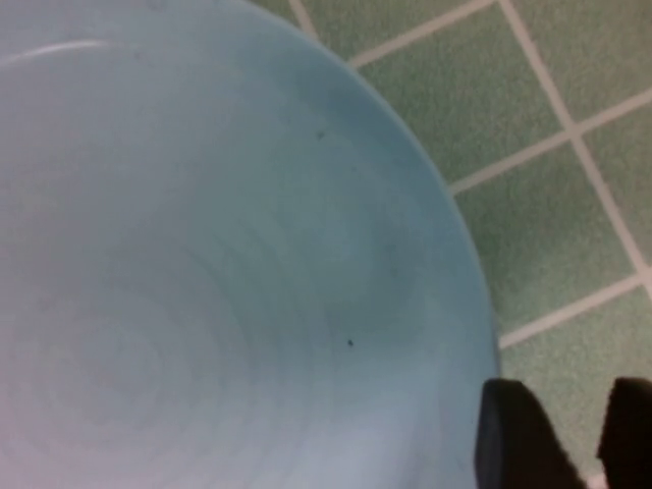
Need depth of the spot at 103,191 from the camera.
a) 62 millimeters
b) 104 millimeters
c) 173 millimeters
c)
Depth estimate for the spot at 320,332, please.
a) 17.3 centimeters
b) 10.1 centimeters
a)
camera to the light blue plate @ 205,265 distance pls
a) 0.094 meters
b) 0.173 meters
b)
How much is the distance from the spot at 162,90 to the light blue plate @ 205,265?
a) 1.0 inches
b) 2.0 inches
b)
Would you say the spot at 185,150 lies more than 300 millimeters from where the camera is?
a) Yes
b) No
b)
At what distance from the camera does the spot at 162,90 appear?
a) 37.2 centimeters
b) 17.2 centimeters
b)
